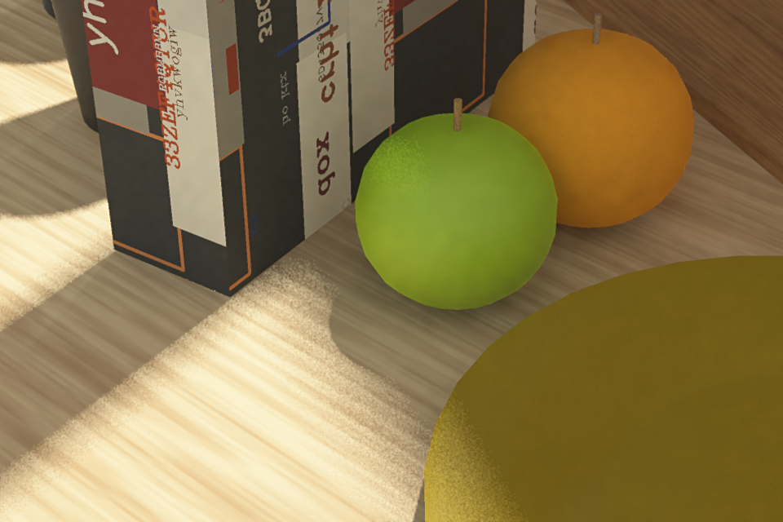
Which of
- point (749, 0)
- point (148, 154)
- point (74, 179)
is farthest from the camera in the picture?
point (749, 0)

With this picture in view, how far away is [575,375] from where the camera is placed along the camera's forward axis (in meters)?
0.455

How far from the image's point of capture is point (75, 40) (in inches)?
22.50

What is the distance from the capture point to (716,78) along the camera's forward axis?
610mm

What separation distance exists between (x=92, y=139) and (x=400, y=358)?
0.178 metres

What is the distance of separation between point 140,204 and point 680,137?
17.7 centimetres

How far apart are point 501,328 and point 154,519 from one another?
0.130m

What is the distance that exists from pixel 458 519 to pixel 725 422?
0.093 metres

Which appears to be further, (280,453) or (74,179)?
(74,179)

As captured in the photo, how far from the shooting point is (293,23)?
1.601 feet

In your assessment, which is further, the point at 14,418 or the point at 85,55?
the point at 85,55

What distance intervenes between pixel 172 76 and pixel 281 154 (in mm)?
50

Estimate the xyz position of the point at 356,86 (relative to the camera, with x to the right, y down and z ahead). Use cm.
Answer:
(-1.2, -5.9, 53.1)

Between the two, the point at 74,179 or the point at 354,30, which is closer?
the point at 354,30

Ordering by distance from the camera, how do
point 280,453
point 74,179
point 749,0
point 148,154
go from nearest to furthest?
1. point 280,453
2. point 148,154
3. point 74,179
4. point 749,0

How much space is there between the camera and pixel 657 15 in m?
0.657

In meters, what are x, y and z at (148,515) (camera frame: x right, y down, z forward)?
(-0.066, 0.069, 0.425)

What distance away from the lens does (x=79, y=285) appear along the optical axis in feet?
1.688

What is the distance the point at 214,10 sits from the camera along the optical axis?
1.485ft

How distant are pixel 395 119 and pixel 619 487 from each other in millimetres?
184

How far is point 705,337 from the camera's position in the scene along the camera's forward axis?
472mm

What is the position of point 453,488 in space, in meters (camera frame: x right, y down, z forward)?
(0.016, 0.059, 0.412)

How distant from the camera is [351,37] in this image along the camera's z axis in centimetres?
51.9
